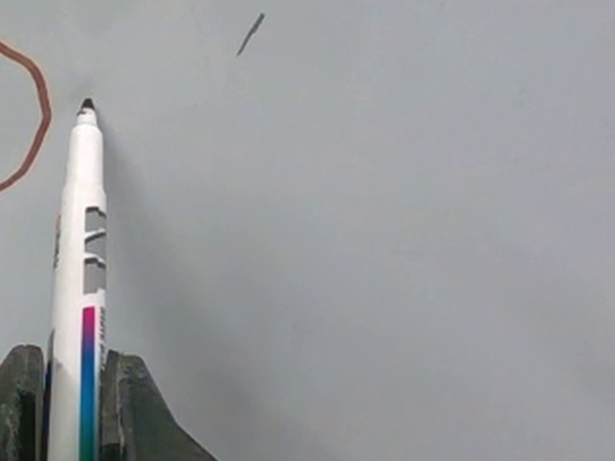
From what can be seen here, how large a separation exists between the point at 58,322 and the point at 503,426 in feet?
0.681

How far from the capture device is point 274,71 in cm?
21.9

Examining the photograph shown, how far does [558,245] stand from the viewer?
27.0cm

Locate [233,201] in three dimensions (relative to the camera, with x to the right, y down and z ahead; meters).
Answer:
(-0.021, -0.008, 0.237)

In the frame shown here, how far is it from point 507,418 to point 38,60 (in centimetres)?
20.2

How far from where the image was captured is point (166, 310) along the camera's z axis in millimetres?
253

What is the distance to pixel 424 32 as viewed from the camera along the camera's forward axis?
22.2 cm

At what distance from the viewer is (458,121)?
0.239 meters

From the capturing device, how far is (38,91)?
207 mm

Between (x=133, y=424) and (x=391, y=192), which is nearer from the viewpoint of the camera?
(x=133, y=424)

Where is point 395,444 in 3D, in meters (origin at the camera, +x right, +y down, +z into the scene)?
(0.029, 0.075, 0.308)

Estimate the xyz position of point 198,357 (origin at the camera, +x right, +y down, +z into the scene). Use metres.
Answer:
(-0.035, 0.040, 0.266)

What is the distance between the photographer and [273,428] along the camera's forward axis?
0.954ft

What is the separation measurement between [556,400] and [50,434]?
0.222 meters

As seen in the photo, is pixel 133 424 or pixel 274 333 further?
pixel 274 333

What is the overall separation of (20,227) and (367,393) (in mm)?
129

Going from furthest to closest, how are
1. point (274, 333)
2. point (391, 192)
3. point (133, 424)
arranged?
point (274, 333) > point (391, 192) > point (133, 424)

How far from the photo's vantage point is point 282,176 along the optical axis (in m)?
0.236

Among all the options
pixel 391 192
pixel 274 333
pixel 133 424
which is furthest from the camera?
pixel 274 333

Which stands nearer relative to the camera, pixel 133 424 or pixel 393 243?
pixel 133 424

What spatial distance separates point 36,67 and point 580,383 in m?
0.208

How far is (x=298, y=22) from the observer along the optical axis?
0.699 ft
